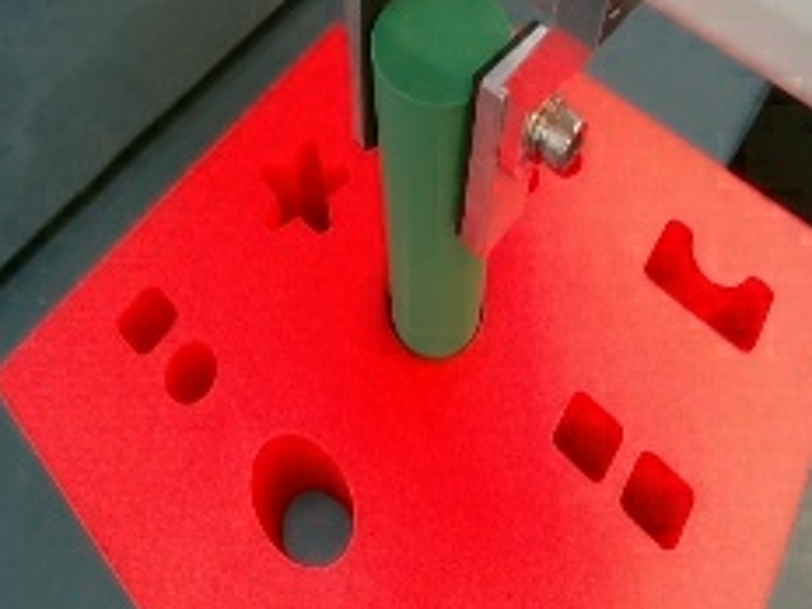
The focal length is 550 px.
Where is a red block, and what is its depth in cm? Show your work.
Pixel: (593, 502)
Edges: (73, 290), (793, 522)
Size in pixels = √((793 − 73)² + (522 − 290)²) = 756 px
True size ≈ 25.1 cm
Depth = focal length × true size ÷ size in pixels = 550 × 25.1 ÷ 756 = 18.3 cm
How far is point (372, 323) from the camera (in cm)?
19.5
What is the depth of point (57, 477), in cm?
17.5
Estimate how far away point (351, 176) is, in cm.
22.3
